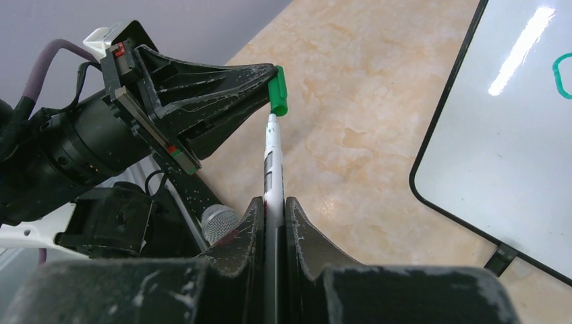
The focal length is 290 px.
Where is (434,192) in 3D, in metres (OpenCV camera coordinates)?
(0.147, 0.028, 0.288)

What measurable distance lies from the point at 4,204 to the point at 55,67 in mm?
389

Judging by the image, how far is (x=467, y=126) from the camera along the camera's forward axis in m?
0.250

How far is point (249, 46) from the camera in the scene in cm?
57.0

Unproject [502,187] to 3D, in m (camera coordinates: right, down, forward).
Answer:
(0.183, 0.020, 0.243)

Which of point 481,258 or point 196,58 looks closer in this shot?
point 481,258

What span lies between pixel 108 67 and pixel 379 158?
0.294 m

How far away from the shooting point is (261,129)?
0.463 metres

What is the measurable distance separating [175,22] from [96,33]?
1.053 feet

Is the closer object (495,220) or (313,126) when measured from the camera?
(495,220)

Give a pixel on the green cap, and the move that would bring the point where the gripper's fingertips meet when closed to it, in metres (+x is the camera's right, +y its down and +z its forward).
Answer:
(277, 91), offset (-0.002, -0.069, 0.046)

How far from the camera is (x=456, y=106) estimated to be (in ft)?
0.830

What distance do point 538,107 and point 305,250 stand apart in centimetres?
23.4

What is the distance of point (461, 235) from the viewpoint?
0.949 ft

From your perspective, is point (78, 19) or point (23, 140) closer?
point (23, 140)

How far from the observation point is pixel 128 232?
31.8 centimetres

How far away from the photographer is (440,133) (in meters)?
0.269

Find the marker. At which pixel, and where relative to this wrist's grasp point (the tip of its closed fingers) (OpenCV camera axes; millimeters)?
[271,162], offset (-4, -21, 2)

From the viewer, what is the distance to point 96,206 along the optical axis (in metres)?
0.318
